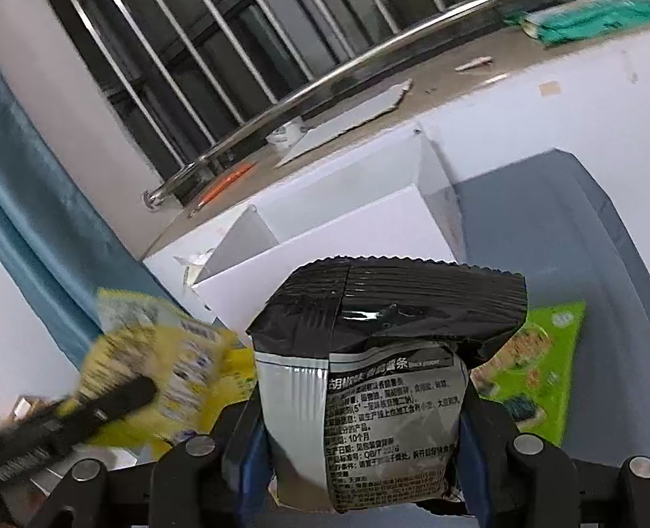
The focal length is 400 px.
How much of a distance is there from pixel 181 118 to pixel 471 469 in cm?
129.0

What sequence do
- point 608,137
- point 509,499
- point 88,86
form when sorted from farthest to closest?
point 88,86 > point 608,137 > point 509,499

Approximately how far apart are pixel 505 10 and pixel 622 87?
22.34 inches

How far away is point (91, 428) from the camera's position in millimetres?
166

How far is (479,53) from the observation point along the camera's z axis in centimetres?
66.9

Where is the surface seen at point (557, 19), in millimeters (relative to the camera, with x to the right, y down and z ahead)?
(354, -388, 459)

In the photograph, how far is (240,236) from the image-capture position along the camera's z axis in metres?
0.561

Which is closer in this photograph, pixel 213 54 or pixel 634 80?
pixel 634 80

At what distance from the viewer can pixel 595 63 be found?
0.391 m

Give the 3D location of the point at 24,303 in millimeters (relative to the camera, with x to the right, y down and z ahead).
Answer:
(-870, 109, 906)

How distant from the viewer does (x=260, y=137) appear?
1.192m

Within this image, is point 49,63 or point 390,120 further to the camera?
point 49,63

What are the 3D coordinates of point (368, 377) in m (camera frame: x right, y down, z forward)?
(0.009, 0.024, 0.082)

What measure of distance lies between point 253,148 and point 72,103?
0.595 metres

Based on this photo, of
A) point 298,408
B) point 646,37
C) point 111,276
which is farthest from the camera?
point 111,276

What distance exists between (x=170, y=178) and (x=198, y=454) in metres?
1.100

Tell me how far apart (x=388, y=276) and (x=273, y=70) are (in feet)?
3.510

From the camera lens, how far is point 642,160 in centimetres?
43.9

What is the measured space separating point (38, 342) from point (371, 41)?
123.7cm

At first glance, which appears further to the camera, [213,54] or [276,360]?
[213,54]

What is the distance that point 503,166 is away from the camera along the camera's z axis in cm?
51.4

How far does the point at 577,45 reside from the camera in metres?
0.413

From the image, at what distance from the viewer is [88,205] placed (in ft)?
2.521
